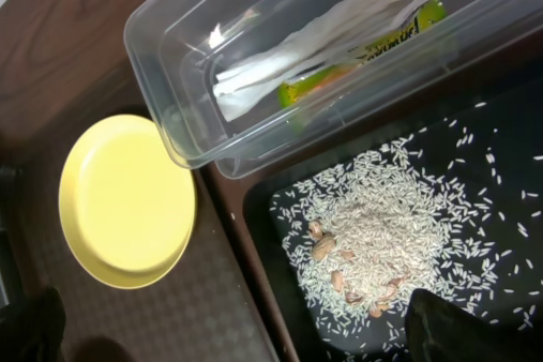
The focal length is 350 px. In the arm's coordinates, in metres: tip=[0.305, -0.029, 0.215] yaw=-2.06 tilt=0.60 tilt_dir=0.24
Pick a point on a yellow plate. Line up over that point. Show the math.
Yellow plate: pixel (127, 191)
Going straight down, the gripper lands at: (338, 234)
Error right in the picture ≈ -0.225 m
Error up in the picture ≈ 0.037 m
Picture right, in the arm's axes = (cos(yaw), sin(yaw)) = (cos(-2.06), sin(-2.06)) = (-0.470, -0.883)
Picture up, in the arm's axes = (-sin(yaw), cos(yaw)) = (0.883, -0.470)
Move = error right · picture right + error up · picture up = -0.225 · (-0.470, -0.883) + 0.037 · (0.883, -0.470) = (0.138, 0.181) m
Goal = tip + move = (0.305, -0.029) + (0.138, 0.181) = (0.443, 0.152) m
Length of the move = √(0.138² + 0.181²) = 0.228 m
Lined up already (within 0.02 m)? 0.228 ≥ 0.02, so no
